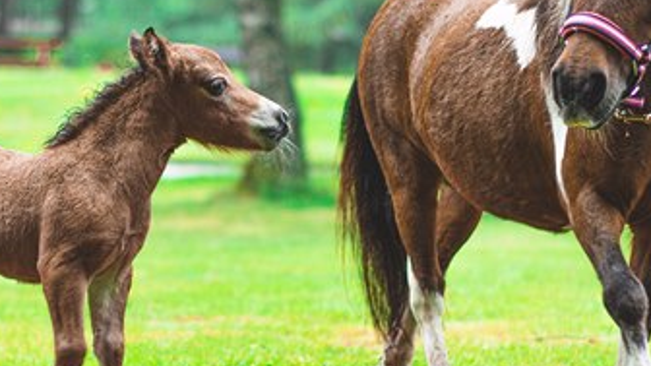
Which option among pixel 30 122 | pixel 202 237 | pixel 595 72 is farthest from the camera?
pixel 30 122

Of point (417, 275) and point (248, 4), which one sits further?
point (248, 4)

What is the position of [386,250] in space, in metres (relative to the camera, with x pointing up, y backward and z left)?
(-0.34, -8.08, -0.31)

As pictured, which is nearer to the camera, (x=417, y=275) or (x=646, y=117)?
(x=646, y=117)

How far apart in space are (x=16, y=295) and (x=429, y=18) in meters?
5.71

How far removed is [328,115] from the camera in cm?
3354

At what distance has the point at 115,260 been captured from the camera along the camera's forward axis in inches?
232

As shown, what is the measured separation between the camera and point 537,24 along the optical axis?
6.34 metres

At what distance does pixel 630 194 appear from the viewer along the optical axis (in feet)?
19.5

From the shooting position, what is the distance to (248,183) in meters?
20.3

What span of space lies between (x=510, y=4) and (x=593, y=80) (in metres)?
1.81

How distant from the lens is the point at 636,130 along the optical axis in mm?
5869

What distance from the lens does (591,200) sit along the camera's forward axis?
235 inches

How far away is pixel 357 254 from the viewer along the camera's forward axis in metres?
8.25

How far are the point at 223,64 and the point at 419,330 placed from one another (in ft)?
7.34

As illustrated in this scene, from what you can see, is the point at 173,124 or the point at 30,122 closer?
the point at 173,124

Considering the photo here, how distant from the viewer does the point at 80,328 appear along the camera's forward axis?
5.74m

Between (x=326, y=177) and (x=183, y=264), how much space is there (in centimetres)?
856

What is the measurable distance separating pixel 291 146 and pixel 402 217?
1.68m

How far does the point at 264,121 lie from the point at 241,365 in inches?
108

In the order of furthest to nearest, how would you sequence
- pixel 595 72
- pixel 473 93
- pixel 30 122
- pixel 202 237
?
pixel 30 122 → pixel 202 237 → pixel 473 93 → pixel 595 72

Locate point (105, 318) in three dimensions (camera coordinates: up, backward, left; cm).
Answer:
(-51, -597, 83)

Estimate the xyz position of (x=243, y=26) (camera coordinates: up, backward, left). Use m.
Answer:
(1.99, -20.03, 1.04)
